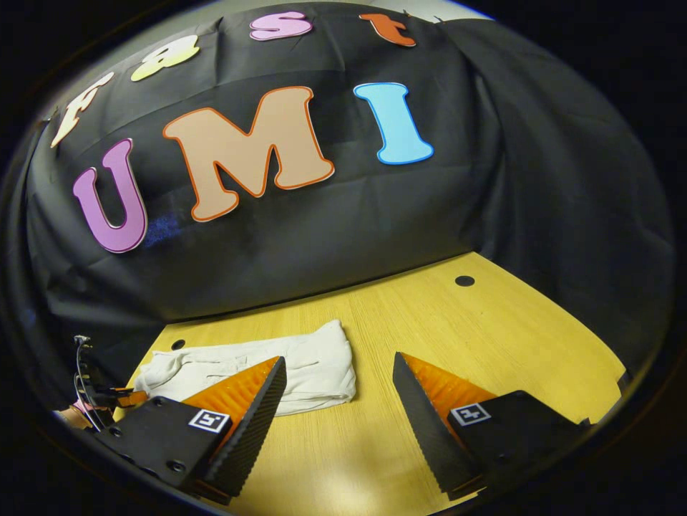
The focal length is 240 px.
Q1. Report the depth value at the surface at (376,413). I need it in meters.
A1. 0.282 m.

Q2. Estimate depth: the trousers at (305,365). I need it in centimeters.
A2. 36.7 cm.

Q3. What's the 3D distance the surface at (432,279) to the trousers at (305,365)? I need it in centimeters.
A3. 43.2 cm.

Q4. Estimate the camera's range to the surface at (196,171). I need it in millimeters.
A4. 403 mm.

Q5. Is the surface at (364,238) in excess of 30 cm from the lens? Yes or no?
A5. Yes.

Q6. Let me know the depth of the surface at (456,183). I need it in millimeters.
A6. 574 mm.

